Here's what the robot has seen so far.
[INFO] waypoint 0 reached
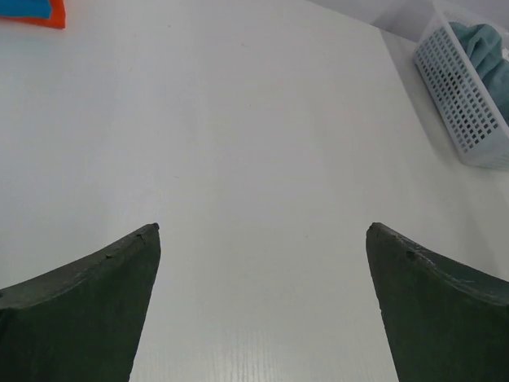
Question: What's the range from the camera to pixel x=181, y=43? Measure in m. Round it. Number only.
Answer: 0.45

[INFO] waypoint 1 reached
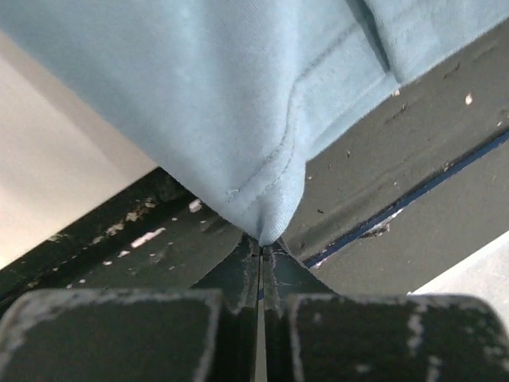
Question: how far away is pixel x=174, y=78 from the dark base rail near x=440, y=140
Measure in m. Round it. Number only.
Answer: 0.12

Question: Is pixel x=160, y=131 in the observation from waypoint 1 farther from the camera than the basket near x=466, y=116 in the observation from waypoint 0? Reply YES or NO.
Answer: NO.

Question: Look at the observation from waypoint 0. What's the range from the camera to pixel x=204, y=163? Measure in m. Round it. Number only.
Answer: 0.38

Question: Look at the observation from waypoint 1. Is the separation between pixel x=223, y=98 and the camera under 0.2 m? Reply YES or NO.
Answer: YES.

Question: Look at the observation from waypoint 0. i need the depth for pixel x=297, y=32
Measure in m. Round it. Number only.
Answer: 0.58

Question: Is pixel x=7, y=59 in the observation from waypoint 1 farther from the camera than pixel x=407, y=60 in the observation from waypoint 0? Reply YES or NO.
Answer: NO.

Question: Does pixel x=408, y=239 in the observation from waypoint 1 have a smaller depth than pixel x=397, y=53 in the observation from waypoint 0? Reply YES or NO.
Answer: YES.

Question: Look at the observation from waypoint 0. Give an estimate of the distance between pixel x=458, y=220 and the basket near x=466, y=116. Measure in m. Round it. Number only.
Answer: 0.19

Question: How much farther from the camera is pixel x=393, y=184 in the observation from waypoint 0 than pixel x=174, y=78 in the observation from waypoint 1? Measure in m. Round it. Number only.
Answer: 0.38

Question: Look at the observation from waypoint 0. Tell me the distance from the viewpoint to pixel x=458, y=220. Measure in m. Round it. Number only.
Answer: 0.52

